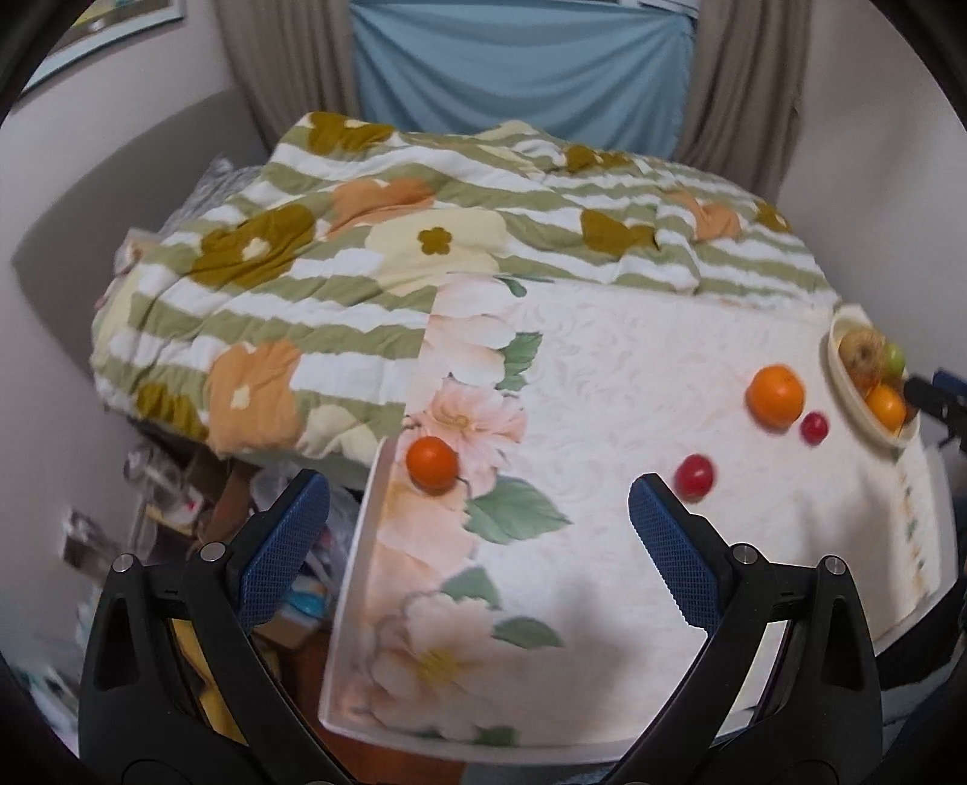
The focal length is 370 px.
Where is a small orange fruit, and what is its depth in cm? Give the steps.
Location: (431, 464)
Edge pixels: (415, 484), (450, 446)
Size in pixels = sqrt((450 - 415)^2 + (484 - 446)^2) = 52 px
Physical size ≈ 3.4 cm
Depth = focal length * physical size / size in pixels = 370 * 3.4 / 52 = 24.2 cm
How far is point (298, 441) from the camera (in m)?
0.532
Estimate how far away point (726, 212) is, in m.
0.792
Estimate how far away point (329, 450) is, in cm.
53.1
